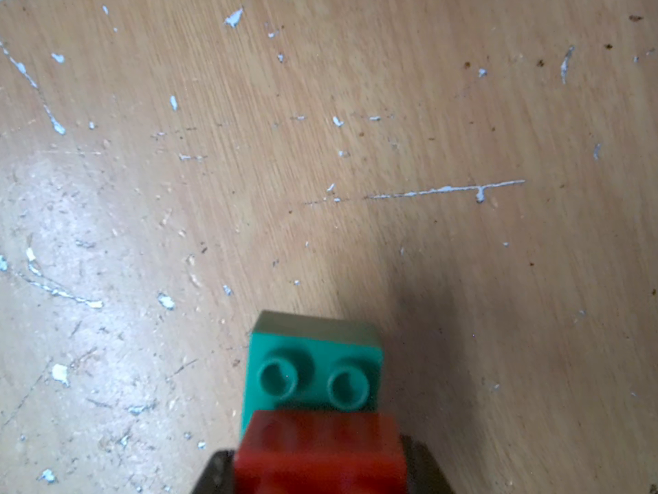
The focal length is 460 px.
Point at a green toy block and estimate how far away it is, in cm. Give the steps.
Position in the image: (316, 359)
Edges: (247, 372), (378, 386)
Size in pixels = sqrt((378 - 247)^2 + (386 - 372)^2) = 132 px
Physical size ≈ 3.0 cm
Depth = focal length * physical size / size in pixels = 460 * 3.0 / 132 = 10.5 cm
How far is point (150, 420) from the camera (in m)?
0.19
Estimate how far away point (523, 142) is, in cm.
17.3
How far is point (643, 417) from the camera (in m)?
0.18
